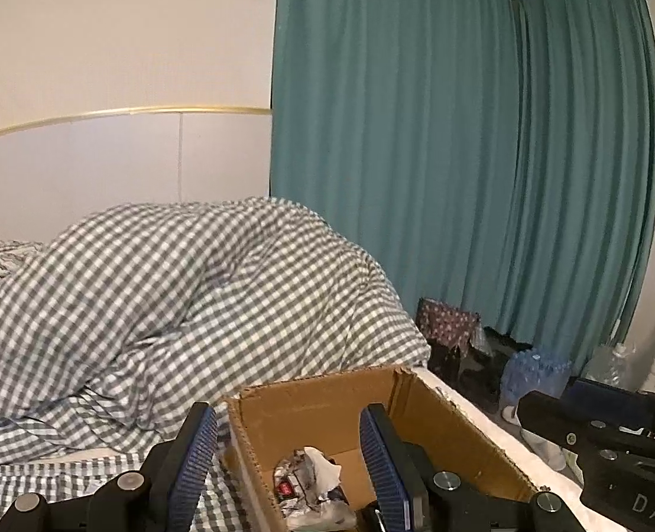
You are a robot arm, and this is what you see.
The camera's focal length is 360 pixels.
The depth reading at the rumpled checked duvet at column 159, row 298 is 44.3 cm.
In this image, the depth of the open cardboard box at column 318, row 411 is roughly 42.4 cm.
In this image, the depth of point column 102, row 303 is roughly 39.8 cm.
